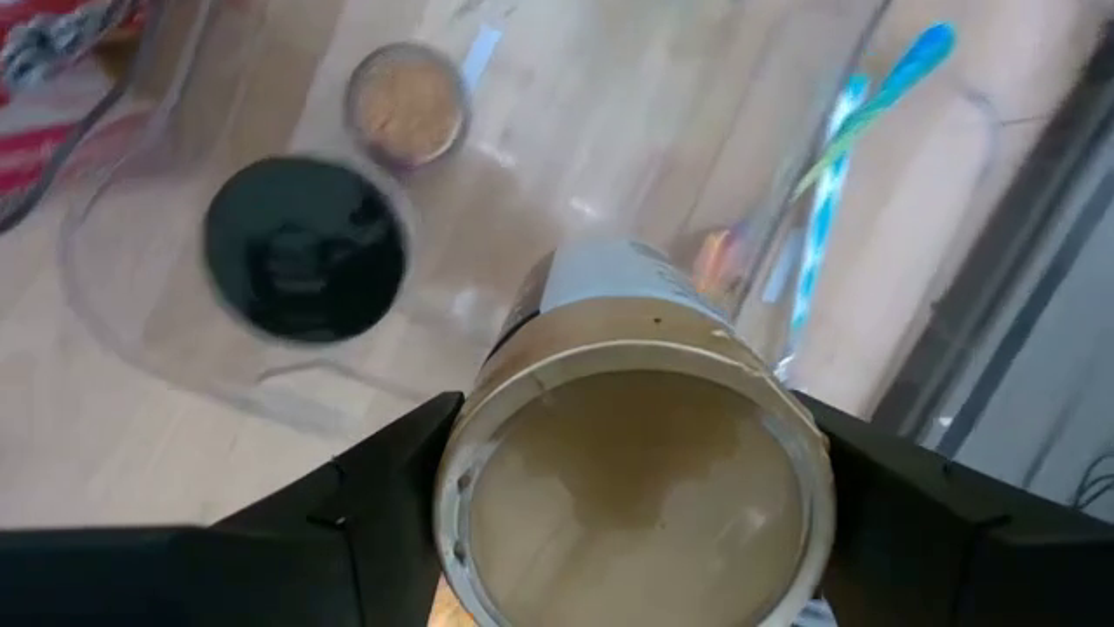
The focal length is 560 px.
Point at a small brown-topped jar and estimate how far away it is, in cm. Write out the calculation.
Pixel: (406, 101)
Opposite edges: (357, 137), (457, 70)
Span in pixels = √((457 - 357)² + (137 - 70)²) = 120 px
Physical span ≈ 3.8 cm
Depth = focal length · physical span / span in pixels = 560 · 3.8 / 120 = 17.7 cm
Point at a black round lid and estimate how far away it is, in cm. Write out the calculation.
Pixel: (307, 249)
Opposite edges: (204, 249), (406, 249)
Span in pixels = 406 - 204 = 202 px
Physical span ≈ 4.3 cm
Depth = focal length · physical span / span in pixels = 560 · 4.3 / 202 = 11.9 cm
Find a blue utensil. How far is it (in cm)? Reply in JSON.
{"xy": [855, 121], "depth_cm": 26.7}
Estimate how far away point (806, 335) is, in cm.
29.4
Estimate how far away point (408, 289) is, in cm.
24.5
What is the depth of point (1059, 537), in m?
0.054
